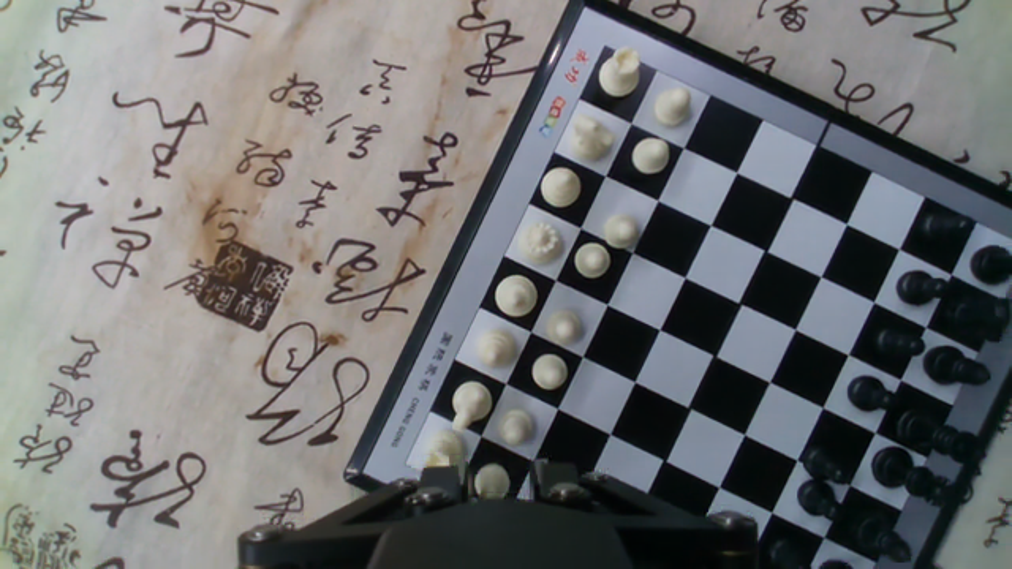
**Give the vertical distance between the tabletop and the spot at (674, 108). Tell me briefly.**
Its height is 0.021 m.

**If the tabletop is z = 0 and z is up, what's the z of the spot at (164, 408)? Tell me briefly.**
It's 0.000 m up.

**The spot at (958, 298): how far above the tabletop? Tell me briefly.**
It's 0.016 m up.

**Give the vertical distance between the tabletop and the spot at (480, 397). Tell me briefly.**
Its height is 0.019 m.

